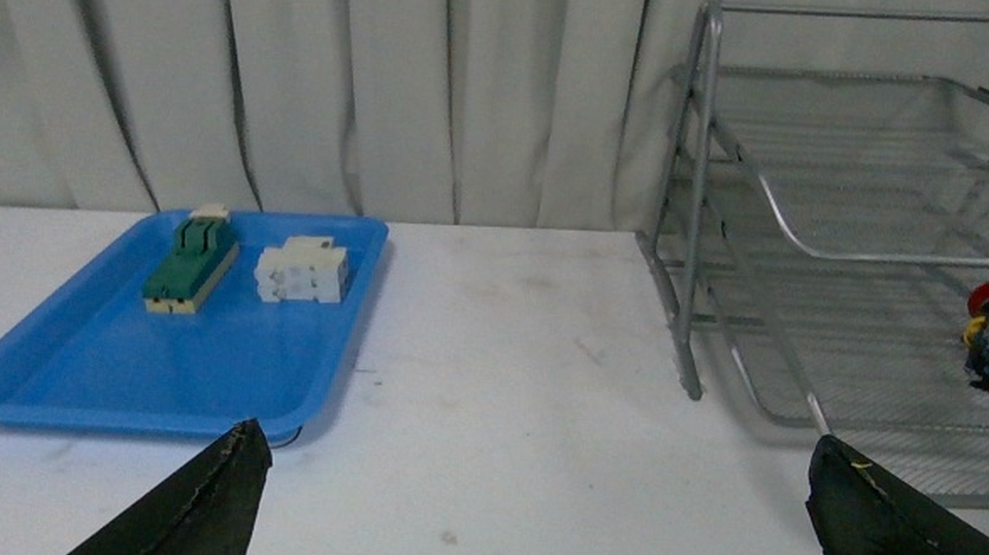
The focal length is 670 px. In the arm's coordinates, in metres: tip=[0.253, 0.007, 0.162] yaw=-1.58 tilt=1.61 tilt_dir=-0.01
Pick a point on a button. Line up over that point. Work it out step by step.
Button: at (986, 327)
Going straight down, the gripper lands: below the picture
Gap right in the picture ≈ 0.285 m
Gap up in the picture ≈ 0.241 m
Picture right, in the arm's axes = (cos(yaw), sin(yaw)) = (cos(-1.58), sin(-1.58)) = (-0.009, -1.000)
Picture up, in the arm's axes = (-sin(yaw), cos(yaw)) = (1.000, -0.009)
Move = gap right × picture right + gap up × picture up = 0.285 × (-0.009, -1.000) + 0.241 × (1.000, -0.009) = (0.238, -0.287) m
Goal = tip + move = (0.253, 0.007) + (0.238, -0.287) = (0.491, -0.280) m
Distance to move = √(0.238² + (-0.287)²) = 0.373 m
Lined up before the move (within 0.02 m)? 0.373 ≥ 0.02, so no
